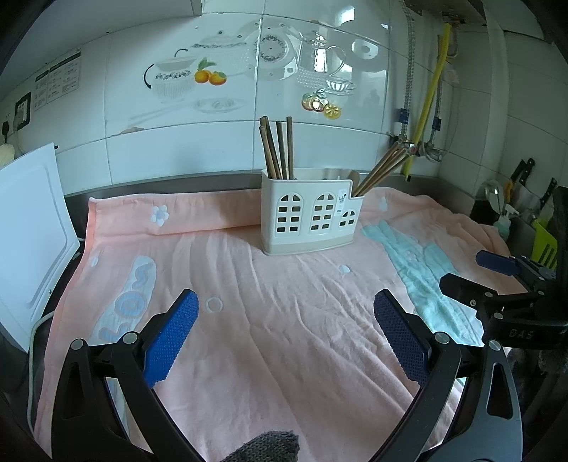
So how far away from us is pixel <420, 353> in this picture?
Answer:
approximately 6.0 centimeters
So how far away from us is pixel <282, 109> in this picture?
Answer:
approximately 40.9 centimeters
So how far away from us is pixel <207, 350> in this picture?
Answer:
approximately 22.0 centimeters
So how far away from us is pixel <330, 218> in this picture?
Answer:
approximately 39.0 centimeters
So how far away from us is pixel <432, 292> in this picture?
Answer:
approximately 31.4 centimeters
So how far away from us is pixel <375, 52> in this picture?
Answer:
approximately 37.3 centimeters
